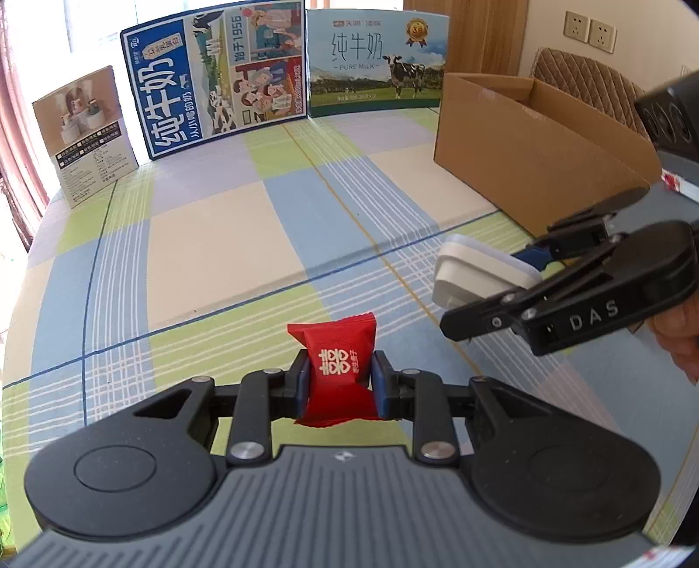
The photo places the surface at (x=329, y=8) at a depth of 38.6 cm.
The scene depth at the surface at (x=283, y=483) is 5.0 cm.
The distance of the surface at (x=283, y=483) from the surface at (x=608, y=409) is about 26.5 cm.
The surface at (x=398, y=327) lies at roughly 24.4 cm from the camera.
